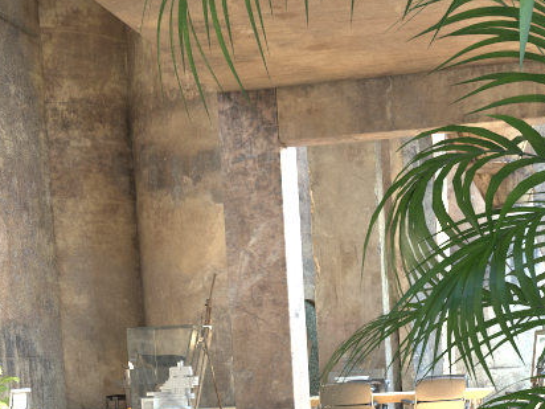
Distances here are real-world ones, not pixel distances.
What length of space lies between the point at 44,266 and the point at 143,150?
3508mm

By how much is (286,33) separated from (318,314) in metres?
9.06

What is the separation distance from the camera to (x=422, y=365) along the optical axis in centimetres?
1736

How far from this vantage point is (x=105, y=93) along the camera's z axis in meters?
28.3

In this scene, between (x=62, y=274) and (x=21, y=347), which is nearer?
(x=21, y=347)

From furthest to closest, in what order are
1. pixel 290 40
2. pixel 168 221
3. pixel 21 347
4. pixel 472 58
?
pixel 168 221 > pixel 21 347 > pixel 290 40 > pixel 472 58

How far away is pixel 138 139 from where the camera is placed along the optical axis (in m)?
27.8

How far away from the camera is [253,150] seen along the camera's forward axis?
39.2 ft

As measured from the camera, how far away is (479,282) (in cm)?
173

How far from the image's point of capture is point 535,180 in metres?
1.83

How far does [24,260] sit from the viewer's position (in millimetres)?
25555

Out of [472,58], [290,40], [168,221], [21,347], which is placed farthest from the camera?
[168,221]

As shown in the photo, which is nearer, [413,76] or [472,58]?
[472,58]

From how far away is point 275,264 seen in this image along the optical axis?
1175cm

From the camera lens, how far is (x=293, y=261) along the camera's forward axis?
1201cm

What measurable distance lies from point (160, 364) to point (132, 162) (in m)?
15.7

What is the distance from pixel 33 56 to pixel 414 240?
26.2m

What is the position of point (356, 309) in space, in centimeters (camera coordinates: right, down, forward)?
(133, 164, 1852)

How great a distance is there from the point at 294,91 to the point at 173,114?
15053 mm

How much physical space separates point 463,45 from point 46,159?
17.9 metres

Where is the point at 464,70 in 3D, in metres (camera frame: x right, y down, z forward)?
(1.85, -1.25, 11.52)

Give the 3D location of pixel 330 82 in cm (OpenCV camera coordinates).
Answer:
(57, -116, 1183)

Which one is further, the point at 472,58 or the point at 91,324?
the point at 91,324
